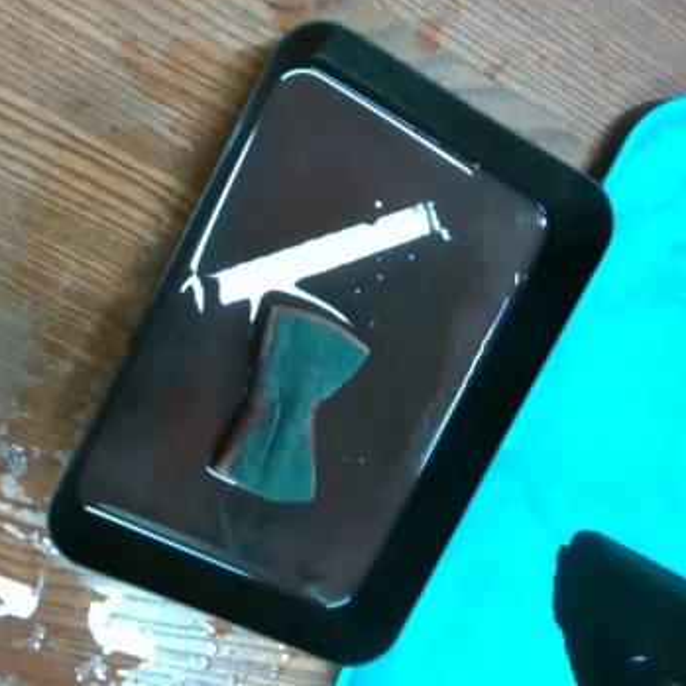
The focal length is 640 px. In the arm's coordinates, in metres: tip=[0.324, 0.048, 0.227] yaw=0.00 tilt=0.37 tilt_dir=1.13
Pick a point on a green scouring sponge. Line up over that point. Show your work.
Green scouring sponge: at (311, 358)
Going straight down, the gripper lands at: (174, 344)
Offset right in the picture ≈ 0.064 m
Offset up in the picture ≈ -0.004 m
Picture right, in the arm's axes = (cos(yaw), sin(yaw)) = (cos(0.00), sin(0.00)) = (1.000, 0.000)
Picture up, in the arm's axes = (-sin(yaw), cos(yaw)) = (0.000, 1.000)
Move = offset right × picture right + offset up × picture up = 0.064 × (1.000, 0.000) + (-0.004) × (0.000, 1.000) = (0.064, -0.004) m
New position = tip + move = (0.324, 0.048) + (0.064, -0.004) = (0.388, 0.044) m
Length of the move = √(0.064² + (-0.004)²) = 0.064 m
Lined up to begin with (within 0.02 m)? 0.064 ≥ 0.02, so no
